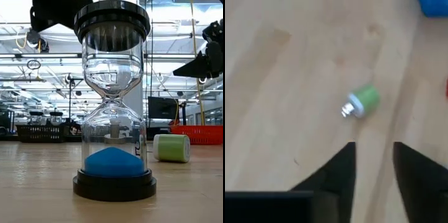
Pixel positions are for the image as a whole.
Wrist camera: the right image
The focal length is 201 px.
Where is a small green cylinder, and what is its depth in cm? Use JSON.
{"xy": [363, 102], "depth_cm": 25.5}
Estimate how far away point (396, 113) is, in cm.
29.0
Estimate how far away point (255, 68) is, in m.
0.282
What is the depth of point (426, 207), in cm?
6.7
